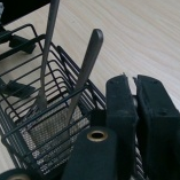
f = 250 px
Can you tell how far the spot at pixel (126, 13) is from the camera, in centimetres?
I'd estimate 46.4 centimetres.

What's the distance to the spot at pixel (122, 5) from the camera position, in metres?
Its depth is about 0.480 metres.

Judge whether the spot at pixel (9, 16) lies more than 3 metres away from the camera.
No

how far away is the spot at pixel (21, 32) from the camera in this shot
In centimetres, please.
48.3 centimetres or so.

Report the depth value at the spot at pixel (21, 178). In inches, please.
Close to 2.4 inches.

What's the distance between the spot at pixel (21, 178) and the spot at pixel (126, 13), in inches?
Approximately 17.5 inches.

